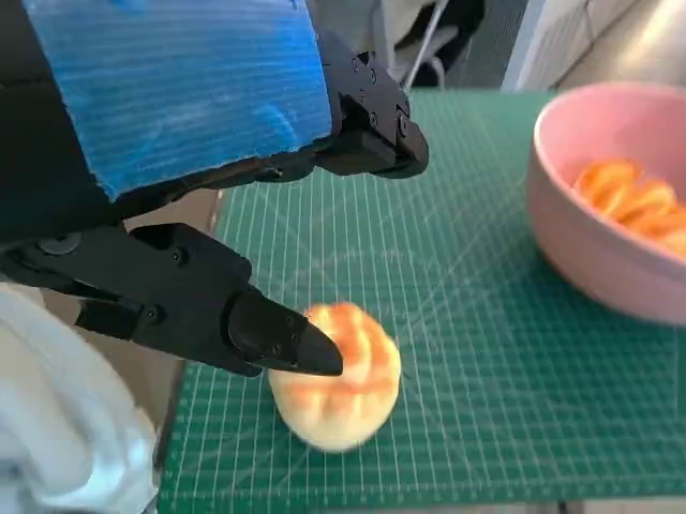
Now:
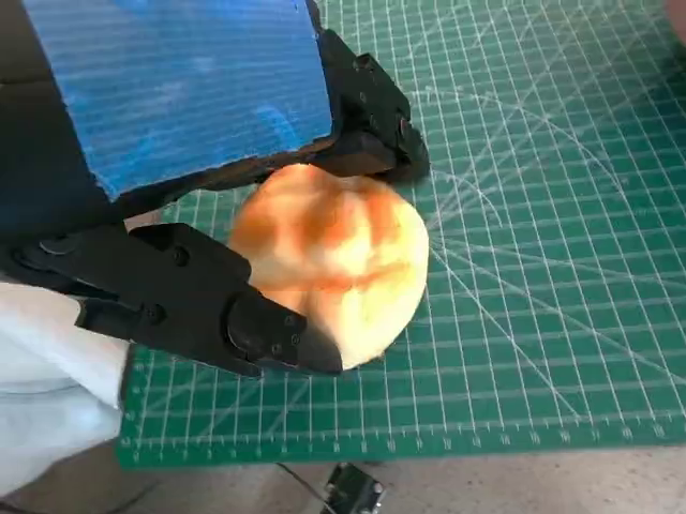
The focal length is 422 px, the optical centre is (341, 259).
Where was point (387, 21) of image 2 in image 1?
[366, 198]
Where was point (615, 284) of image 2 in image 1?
[506, 396]
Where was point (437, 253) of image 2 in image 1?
hidden
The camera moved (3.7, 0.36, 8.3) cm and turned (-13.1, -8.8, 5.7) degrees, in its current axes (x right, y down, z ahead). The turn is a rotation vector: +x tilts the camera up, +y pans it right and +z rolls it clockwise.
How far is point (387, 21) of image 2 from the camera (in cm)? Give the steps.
Same point in image 1: (366, 198)
Lens distortion: small
With the camera's turn undone = (366, 198) rotated by (13.1, 8.8, -5.7) degrees = (424, 86)
Disparity in y = 86 - 21 = 65 px
Pixels from centre = 86 - 259 = -173 px
Depth = (focal length * move down - pixels from centre * move ahead) / disparity = (422 * 0.36 - (-173) * 8.3) / 65 = (151.92 - (-1435.9)) / 65 = 1587.82 / 65 = 24.4 cm
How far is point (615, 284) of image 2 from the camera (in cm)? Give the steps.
Same point in image 1: (506, 396)
Lens distortion: small
With the camera's turn undone = (506, 396) rotated by (13.1, 8.8, -5.7) degrees = (586, 281)
Disparity in x = 586 - 615 = -29 px
Pixels from centre = 586 - 341 = 245 px
Depth = (focal length * move right - pixels from centre * move ahead) / disparity = (422 * 3.7 - 245 * 8.3) / (-29) = (1561.4 - 2033.5) / (-29) = -472.1 / (-29) = 16.3 cm
